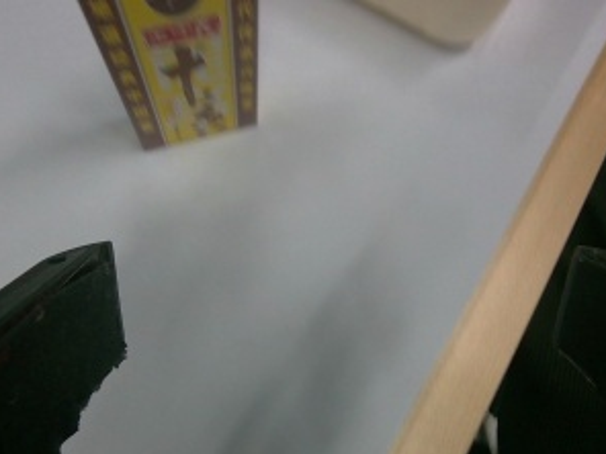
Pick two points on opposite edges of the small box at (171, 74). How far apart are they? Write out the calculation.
Real size ~ 6.0 cm
Opposite edges: (111, 74), (256, 74)
Size in the image = 256 - 111 = 145 px
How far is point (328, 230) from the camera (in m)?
0.22
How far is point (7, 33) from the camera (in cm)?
24.2
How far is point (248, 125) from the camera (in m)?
0.23
